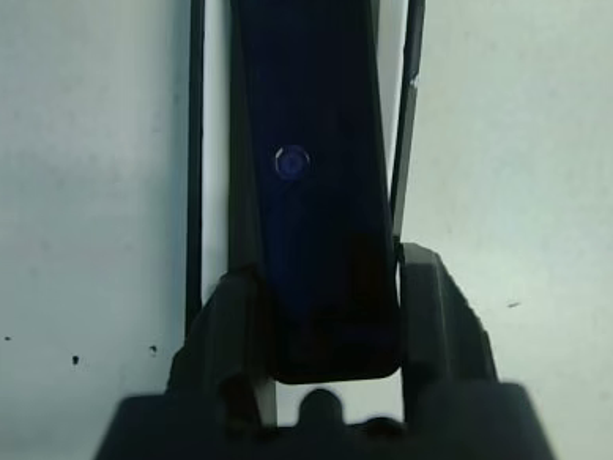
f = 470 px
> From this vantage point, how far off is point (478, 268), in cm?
about 13.4 cm
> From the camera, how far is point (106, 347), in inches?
about 5.4 in
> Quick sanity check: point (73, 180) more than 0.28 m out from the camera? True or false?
false
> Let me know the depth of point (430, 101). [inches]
about 5.2 in
